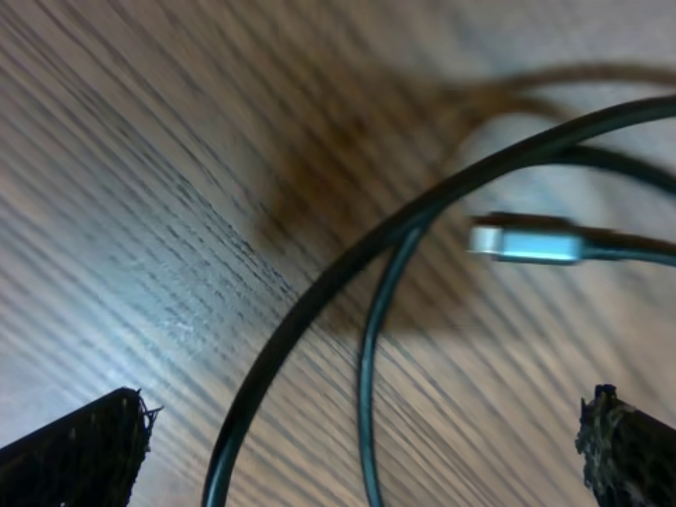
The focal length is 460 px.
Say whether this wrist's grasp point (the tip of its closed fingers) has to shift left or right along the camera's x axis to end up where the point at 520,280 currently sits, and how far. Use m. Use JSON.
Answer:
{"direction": "right", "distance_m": 0.047}

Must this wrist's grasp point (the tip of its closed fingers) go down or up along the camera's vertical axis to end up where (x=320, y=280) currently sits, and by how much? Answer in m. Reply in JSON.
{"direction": "up", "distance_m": 0.026}

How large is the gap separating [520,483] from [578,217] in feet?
0.331

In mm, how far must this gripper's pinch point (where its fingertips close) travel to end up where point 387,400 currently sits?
55

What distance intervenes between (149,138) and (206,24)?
0.102ft

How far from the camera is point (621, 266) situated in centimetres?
12.6

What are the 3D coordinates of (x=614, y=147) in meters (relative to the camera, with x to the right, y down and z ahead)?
(0.072, -0.028, 0.113)

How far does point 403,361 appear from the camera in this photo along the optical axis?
0.462ft

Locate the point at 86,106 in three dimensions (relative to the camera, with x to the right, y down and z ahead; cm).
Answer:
(-6.1, -3.6, 11.6)

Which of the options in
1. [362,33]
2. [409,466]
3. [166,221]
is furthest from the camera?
[409,466]

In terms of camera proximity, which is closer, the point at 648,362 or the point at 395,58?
the point at 395,58

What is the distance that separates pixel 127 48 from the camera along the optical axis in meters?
0.110

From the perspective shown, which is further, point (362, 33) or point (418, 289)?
point (418, 289)

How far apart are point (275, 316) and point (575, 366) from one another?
95 mm

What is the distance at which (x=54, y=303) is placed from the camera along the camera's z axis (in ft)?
0.451

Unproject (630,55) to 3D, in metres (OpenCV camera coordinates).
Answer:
(0.071, -0.048, 0.105)

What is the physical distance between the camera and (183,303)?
136 millimetres

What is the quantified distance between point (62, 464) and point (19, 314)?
0.082m

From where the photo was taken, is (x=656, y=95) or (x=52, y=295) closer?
(x=656, y=95)

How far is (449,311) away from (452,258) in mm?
17

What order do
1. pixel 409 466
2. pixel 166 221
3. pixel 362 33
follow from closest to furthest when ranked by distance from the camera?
pixel 362 33 < pixel 166 221 < pixel 409 466

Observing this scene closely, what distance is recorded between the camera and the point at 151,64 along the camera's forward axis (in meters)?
0.111

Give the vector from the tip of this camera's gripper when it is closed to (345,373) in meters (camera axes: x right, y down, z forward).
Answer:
(-0.003, 0.004, 0.049)

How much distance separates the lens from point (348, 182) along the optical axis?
120mm

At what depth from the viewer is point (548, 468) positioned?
15.6 cm

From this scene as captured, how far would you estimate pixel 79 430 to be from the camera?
79mm
